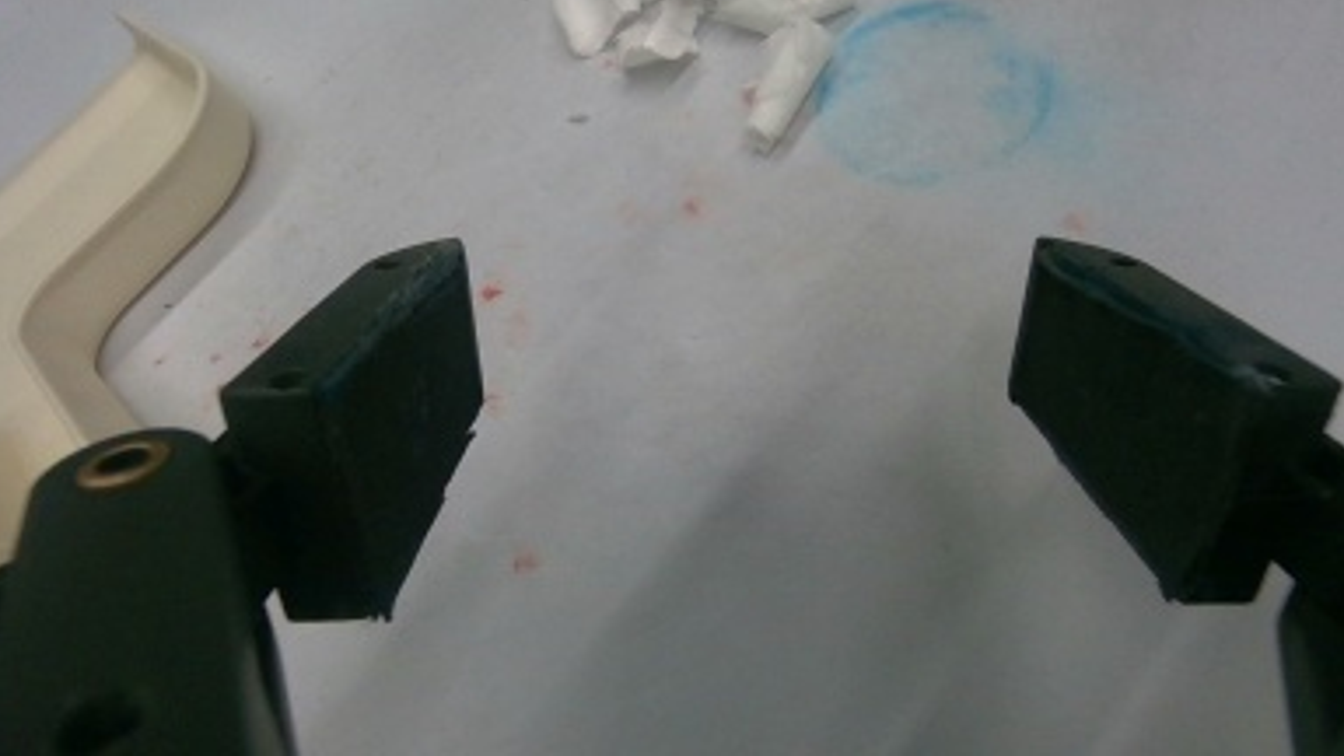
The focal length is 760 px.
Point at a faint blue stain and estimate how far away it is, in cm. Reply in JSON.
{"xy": [936, 92], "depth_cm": 15.0}
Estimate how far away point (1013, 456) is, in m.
0.113
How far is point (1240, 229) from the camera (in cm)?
12.0
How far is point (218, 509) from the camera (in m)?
0.062
